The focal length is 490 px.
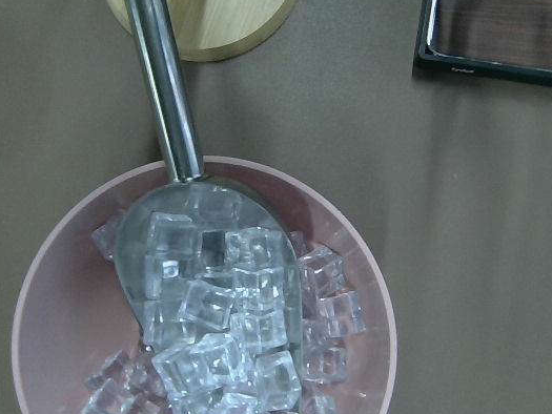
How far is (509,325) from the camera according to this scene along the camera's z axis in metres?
0.338

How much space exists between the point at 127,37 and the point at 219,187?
0.182 m

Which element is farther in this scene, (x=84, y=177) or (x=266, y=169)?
(x=84, y=177)

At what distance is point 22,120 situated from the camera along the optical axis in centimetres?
36.4

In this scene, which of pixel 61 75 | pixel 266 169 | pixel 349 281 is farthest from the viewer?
pixel 61 75

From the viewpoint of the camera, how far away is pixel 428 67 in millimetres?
348

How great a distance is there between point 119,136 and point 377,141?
188 mm

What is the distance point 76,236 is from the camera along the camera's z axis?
27.3 centimetres

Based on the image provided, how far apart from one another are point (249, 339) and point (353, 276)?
0.236 ft

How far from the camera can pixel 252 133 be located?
355 millimetres

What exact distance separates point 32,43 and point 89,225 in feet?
0.575

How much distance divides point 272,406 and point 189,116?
15.6cm

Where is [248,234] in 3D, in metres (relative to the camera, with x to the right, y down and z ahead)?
(-0.015, 0.015, 0.260)

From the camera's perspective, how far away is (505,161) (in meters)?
0.345

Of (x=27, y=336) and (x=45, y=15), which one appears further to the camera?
(x=45, y=15)

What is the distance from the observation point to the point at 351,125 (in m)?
0.352

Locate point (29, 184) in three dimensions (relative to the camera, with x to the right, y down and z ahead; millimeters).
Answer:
(-179, -16, 360)

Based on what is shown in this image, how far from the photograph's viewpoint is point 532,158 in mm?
344

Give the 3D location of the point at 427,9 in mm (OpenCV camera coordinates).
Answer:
(107, -139, 344)

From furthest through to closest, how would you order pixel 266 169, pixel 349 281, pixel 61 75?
pixel 61 75 → pixel 349 281 → pixel 266 169

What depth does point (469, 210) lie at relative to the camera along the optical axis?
34.4 centimetres

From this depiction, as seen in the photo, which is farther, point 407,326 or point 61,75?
point 61,75

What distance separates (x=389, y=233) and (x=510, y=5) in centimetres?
18.3
